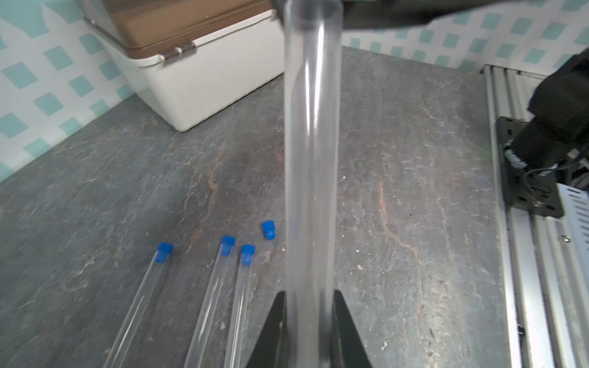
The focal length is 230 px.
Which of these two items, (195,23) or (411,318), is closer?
(411,318)

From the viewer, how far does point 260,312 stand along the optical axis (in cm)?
25.4

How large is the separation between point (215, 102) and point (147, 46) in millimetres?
130

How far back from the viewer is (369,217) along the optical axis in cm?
31.2

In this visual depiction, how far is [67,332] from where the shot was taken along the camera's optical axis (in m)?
0.257

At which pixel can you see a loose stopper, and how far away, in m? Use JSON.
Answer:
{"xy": [267, 230], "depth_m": 0.297}

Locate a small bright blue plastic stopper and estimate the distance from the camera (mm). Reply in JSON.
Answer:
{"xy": [226, 245], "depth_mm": 289}

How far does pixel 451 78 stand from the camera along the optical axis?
508mm

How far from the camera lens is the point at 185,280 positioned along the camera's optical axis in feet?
0.914

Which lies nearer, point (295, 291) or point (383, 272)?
point (295, 291)

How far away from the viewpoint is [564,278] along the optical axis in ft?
0.840

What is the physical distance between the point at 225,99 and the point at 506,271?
50.0 centimetres

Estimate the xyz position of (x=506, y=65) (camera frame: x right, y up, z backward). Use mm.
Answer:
(530, 278, -526)

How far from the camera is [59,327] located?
26.0 centimetres

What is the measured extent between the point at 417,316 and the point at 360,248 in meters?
0.089

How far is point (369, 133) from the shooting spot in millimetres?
408

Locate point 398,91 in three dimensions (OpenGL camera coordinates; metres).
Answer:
(0.230, 0.193, -0.483)

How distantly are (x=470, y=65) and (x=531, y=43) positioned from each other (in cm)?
11.7

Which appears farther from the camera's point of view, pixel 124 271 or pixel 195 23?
pixel 195 23
